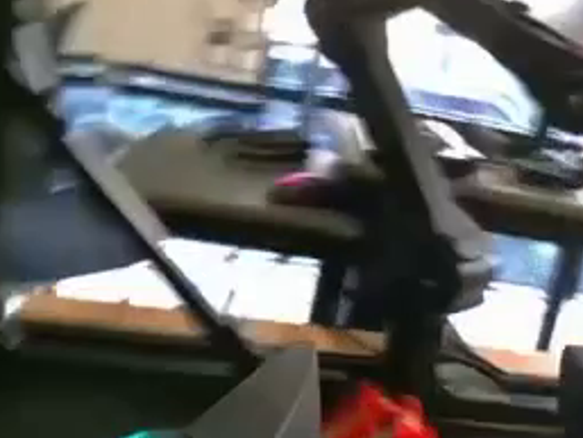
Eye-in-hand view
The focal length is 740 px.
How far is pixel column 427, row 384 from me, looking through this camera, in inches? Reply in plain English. Pixel column 427, row 384 lies at roughly 24.5 in from the camera.
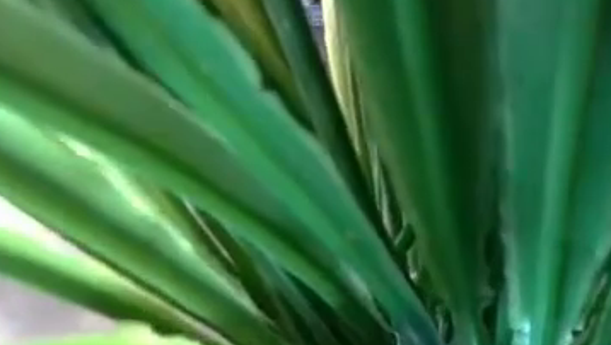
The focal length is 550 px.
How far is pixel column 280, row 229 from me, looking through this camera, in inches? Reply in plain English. Pixel column 280, row 229 lies at roughly 2.6 in from the camera.
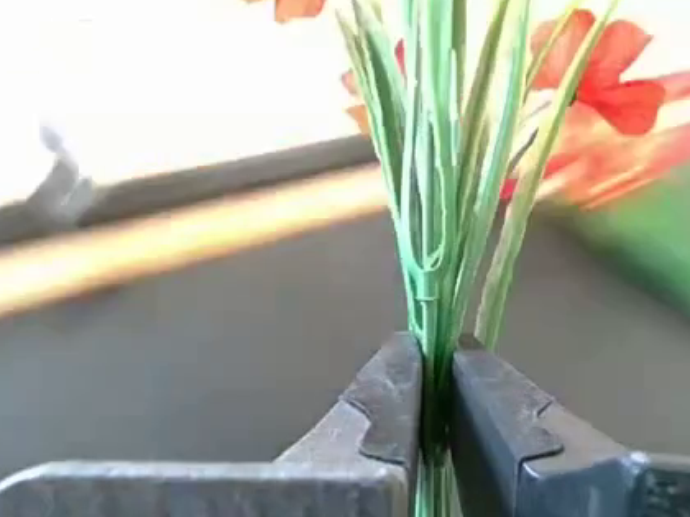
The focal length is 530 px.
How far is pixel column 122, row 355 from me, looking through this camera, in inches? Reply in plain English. Pixel column 122, row 355 lies at roughly 9.9 in from the camera.
